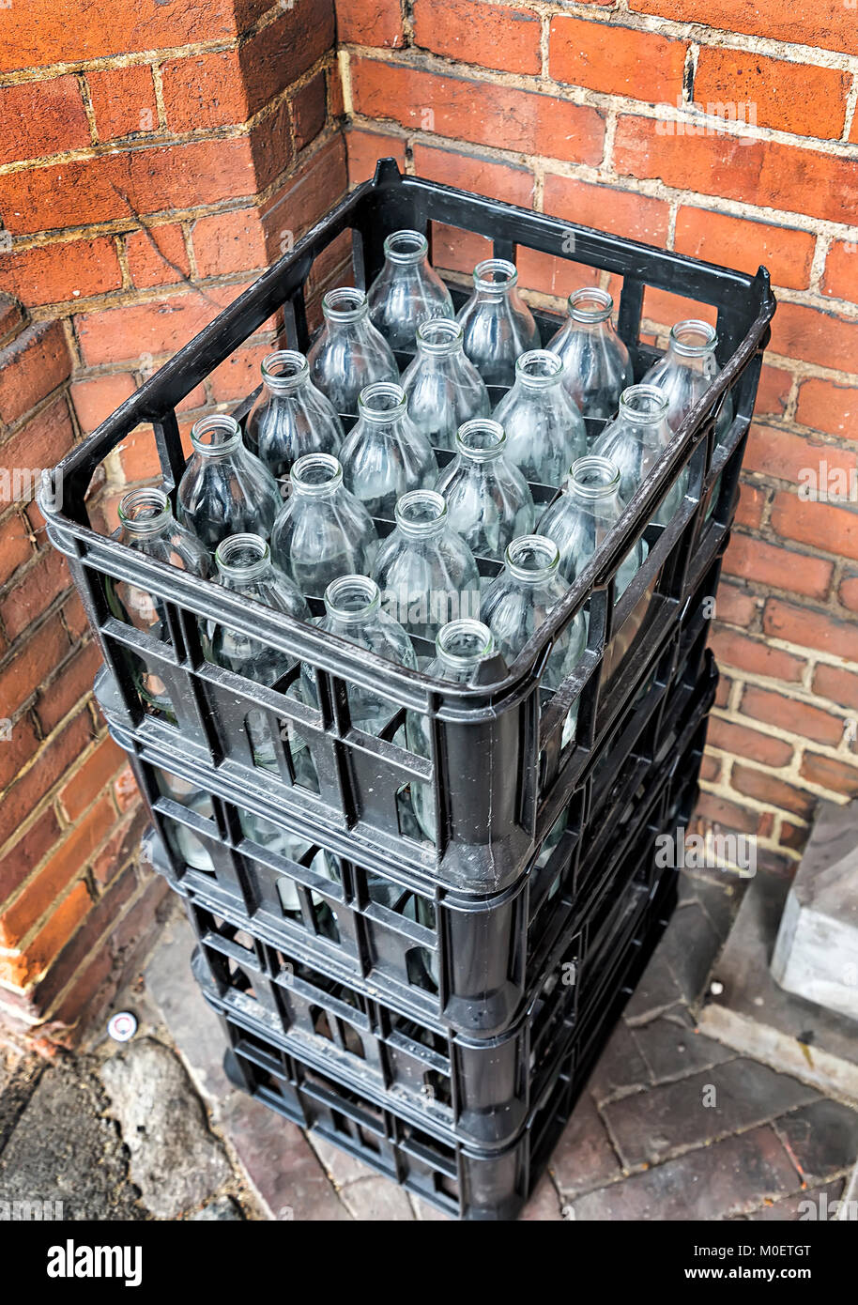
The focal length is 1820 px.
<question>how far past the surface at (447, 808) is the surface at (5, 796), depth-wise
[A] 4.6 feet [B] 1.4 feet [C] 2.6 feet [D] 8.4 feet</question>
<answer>B</answer>
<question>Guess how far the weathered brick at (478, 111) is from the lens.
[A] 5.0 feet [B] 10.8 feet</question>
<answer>A</answer>
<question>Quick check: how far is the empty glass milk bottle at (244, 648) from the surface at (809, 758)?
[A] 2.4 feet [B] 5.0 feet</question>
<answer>A</answer>
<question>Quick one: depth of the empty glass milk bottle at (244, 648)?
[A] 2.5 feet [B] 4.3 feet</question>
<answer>B</answer>
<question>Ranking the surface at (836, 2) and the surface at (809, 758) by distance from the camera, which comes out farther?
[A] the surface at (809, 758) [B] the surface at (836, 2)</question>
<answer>A</answer>
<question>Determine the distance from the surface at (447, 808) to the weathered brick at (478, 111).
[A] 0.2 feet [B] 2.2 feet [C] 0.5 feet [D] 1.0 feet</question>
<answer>B</answer>
